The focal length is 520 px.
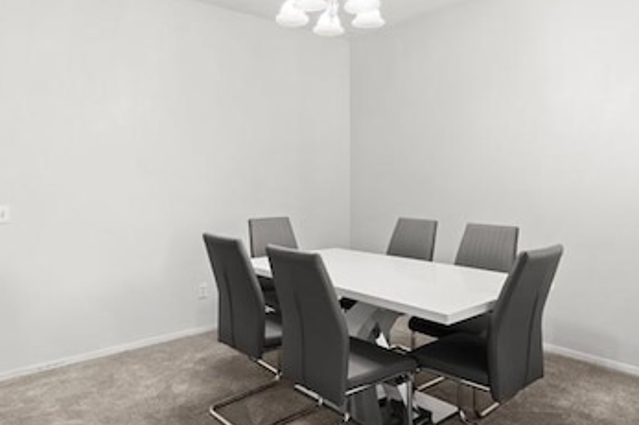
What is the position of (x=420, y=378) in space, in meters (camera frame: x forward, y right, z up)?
(3.53, 0.66, -1.08)

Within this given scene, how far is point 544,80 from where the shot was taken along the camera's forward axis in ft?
13.0

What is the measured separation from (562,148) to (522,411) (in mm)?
1947

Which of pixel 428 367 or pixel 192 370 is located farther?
pixel 192 370

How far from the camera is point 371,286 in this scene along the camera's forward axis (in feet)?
8.98

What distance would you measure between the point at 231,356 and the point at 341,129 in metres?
2.72

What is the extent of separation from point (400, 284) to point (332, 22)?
148 cm

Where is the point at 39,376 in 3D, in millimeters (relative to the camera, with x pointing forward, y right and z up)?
(3632, -1892, -1096)

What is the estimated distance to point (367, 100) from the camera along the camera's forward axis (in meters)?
5.44

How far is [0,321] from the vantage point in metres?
3.57

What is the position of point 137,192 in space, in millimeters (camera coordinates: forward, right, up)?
(4184, -1454, 171)

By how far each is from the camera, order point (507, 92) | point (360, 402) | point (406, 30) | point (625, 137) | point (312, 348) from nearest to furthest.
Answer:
point (312, 348), point (360, 402), point (625, 137), point (507, 92), point (406, 30)

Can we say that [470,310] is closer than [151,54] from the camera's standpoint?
Yes

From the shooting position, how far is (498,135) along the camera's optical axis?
14.1 ft

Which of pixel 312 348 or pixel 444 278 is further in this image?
pixel 444 278

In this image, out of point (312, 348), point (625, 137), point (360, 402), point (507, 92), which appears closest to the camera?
point (312, 348)

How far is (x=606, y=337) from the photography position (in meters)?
3.72

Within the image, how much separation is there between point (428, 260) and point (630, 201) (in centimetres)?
141

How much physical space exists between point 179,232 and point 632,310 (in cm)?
344

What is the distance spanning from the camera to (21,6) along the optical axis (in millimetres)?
3536

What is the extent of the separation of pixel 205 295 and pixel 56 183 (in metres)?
1.54

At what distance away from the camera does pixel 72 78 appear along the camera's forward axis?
3.79 metres

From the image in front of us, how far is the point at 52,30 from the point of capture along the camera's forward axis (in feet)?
12.1
